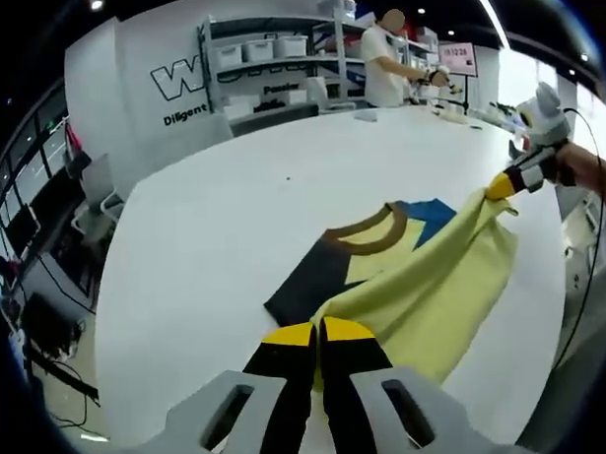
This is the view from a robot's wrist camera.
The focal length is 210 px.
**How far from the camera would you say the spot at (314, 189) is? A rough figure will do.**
Roughly 16 inches.

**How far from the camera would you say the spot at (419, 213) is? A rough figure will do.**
Roughly 12 inches.

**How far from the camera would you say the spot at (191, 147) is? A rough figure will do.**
Roughly 34 inches.

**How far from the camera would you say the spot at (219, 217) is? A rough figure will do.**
Roughly 15 inches.

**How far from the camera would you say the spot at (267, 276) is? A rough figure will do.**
Roughly 10 inches.

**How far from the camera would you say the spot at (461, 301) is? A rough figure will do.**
Roughly 6 inches.

